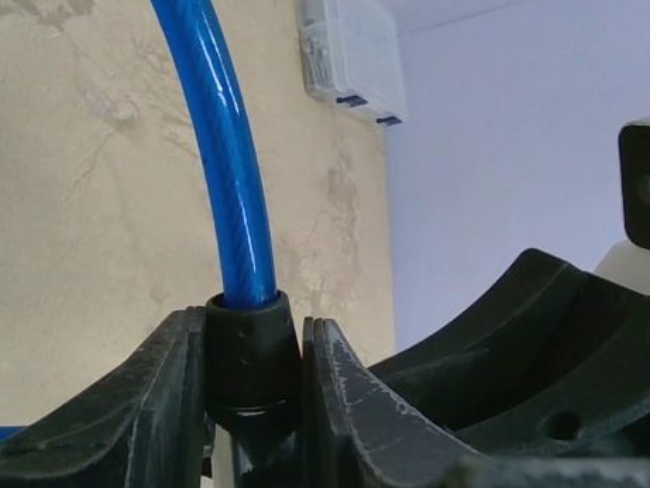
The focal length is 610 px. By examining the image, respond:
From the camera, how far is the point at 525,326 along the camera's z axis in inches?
7.17

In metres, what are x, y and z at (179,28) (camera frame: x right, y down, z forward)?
(-0.028, -0.041, 0.112)

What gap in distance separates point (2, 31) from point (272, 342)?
0.23 m

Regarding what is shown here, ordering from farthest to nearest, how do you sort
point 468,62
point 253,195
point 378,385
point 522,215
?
point 468,62, point 522,215, point 253,195, point 378,385

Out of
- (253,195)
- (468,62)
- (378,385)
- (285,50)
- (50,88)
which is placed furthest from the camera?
(468,62)

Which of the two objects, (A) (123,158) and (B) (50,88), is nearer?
(B) (50,88)

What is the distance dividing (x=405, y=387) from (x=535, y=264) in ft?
0.20

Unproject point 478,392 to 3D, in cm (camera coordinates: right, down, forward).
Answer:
(4.3, 4.2, 17.8)

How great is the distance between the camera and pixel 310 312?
53.6 cm

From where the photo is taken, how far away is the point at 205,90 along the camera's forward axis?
115 mm

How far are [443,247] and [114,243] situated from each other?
0.53 metres

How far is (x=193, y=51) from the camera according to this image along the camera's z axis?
0.11 meters

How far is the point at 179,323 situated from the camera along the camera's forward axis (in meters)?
0.13

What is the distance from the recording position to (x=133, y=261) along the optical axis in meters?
0.34

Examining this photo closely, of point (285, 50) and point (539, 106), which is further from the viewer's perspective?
point (539, 106)

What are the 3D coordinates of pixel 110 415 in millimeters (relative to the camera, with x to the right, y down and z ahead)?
(-30, 24, 83)

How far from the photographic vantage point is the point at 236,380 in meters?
0.13

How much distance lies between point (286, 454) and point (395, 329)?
2.082ft

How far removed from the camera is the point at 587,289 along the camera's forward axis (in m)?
0.19

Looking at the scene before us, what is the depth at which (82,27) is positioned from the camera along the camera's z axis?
32.1cm

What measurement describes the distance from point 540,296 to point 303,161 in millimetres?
398

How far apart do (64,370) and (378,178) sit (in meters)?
0.53

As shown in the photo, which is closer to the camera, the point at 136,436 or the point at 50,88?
the point at 136,436
